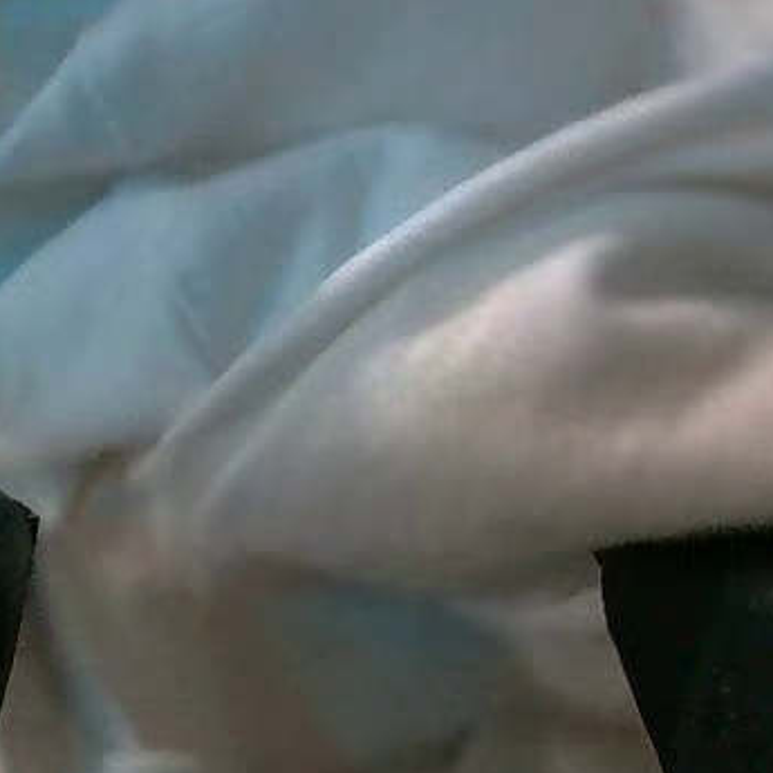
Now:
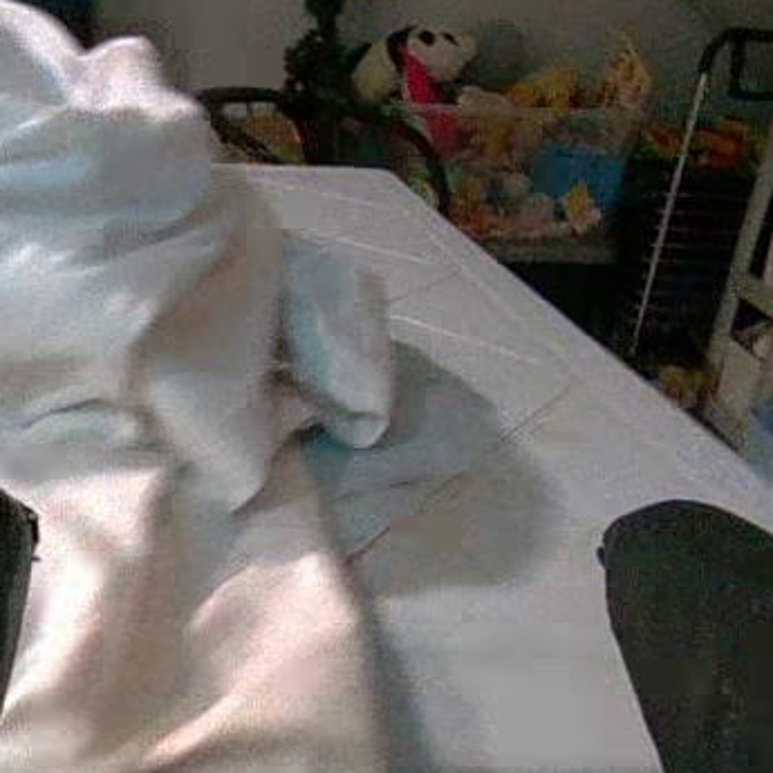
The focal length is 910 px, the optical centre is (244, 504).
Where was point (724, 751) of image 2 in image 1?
on the gripper
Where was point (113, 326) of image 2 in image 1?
out of view
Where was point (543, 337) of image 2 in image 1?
out of view
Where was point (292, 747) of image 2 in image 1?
out of view
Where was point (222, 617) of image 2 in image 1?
out of view
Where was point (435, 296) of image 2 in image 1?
out of view
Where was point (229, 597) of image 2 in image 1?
out of view
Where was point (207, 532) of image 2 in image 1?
out of view
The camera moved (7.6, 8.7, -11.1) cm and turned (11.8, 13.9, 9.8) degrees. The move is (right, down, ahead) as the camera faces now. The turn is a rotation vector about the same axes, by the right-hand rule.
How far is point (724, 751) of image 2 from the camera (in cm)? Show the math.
Match in image 1: it moves with the camera, so can't triangulate
Depth ≈ 8.0 cm
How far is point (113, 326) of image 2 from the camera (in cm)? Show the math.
Match in image 1: out of view, so can't triangulate
Depth ≈ 21.8 cm
